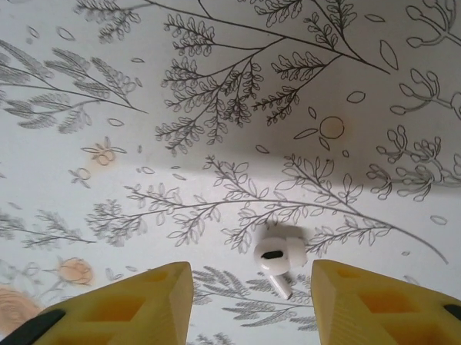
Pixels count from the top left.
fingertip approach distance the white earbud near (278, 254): 2.3 cm
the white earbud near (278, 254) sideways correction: 1.1 cm to the right
